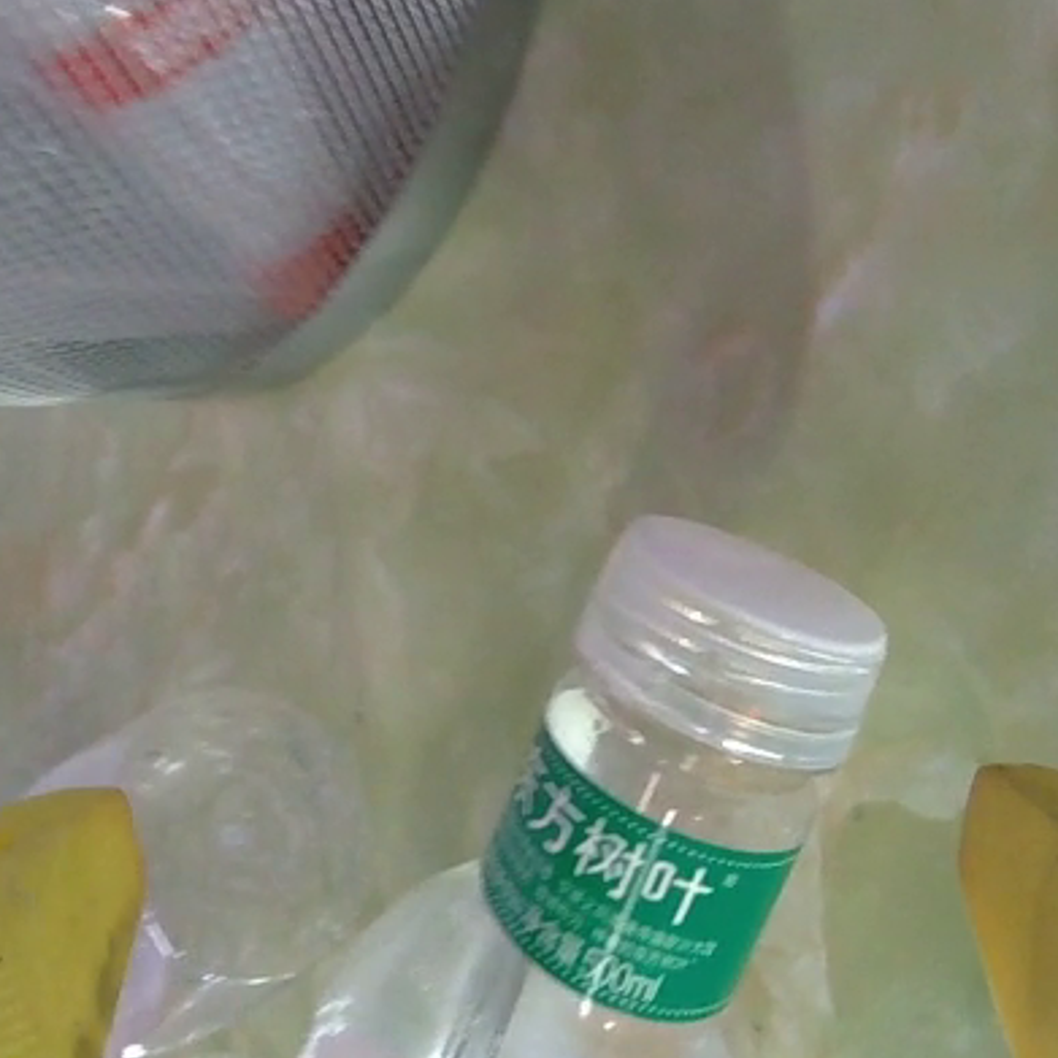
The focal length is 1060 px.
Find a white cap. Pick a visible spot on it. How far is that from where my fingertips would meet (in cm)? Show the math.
Where the fingertips would meet: at (549, 831), depth ≈ 9.3 cm
White cap: at (713, 631), depth ≈ 13.4 cm
Forward = object depth - fingertip depth = 13.4 - 9.3 = 4.1 cm
Right of the fingertips ≈ 2.2 cm
Down from the fingertips ≈ -0.9 cm
Straight-line distance = √(forward² + right² + down²) = √(4.1² + 2.2² + (-0.9)²) = 4.7 cm
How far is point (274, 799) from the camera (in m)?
0.239
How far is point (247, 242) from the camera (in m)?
0.199
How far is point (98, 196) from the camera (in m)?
0.169
